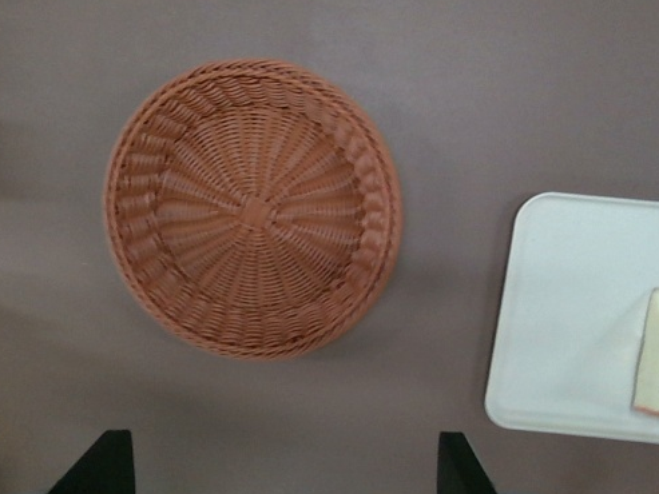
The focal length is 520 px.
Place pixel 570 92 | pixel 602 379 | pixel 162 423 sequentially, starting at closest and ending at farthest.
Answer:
pixel 570 92
pixel 602 379
pixel 162 423

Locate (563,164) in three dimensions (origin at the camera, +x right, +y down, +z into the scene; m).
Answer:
(0.239, -0.084, 0.532)

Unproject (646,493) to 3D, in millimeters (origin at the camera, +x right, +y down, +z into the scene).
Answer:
(370, 288, 589)

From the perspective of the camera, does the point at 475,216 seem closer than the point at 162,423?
Yes

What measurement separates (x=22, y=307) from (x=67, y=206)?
13.6 centimetres

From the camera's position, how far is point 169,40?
53.5cm

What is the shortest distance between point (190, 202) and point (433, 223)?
0.258 meters

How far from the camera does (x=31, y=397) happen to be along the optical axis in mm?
614

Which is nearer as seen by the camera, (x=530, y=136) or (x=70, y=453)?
(x=530, y=136)

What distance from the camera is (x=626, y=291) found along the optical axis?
549 mm

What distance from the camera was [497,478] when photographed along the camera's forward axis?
0.596m

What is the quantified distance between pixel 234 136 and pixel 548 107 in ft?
1.040

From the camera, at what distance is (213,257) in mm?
557

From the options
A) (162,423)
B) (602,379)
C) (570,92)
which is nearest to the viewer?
(570,92)

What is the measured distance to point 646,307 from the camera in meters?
0.551

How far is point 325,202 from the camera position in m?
0.537

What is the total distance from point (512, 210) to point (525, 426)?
0.807ft

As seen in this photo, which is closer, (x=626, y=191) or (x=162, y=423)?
(x=626, y=191)

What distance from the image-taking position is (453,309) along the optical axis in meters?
0.565

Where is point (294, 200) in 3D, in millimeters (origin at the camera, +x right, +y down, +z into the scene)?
(-36, -47, 538)

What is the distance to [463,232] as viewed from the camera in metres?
0.550

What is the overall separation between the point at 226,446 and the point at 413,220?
34.6 cm

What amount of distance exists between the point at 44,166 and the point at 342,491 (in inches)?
19.91
